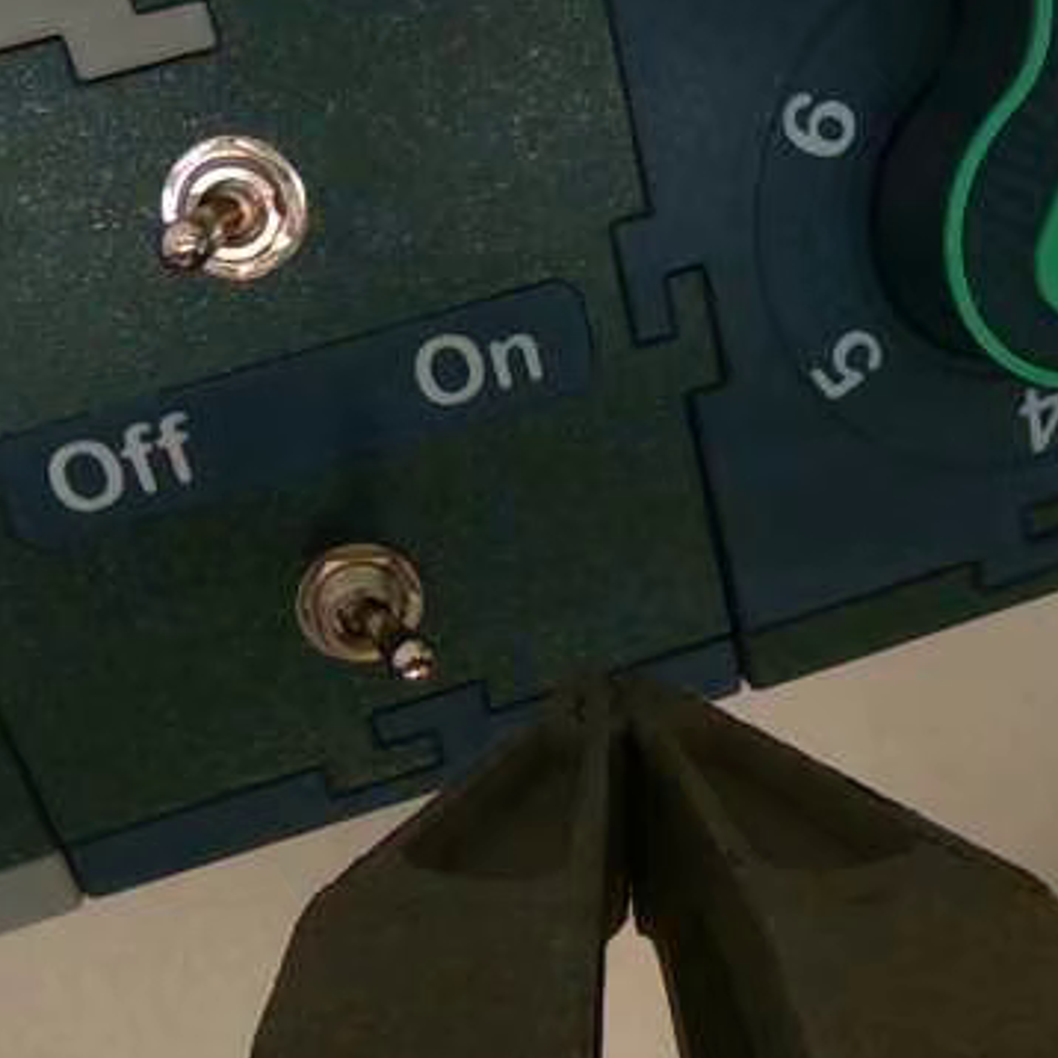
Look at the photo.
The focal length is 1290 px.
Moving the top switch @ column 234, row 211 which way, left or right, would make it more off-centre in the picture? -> left
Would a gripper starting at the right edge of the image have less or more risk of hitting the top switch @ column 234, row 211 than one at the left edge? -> less
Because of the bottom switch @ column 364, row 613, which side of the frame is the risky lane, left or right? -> left
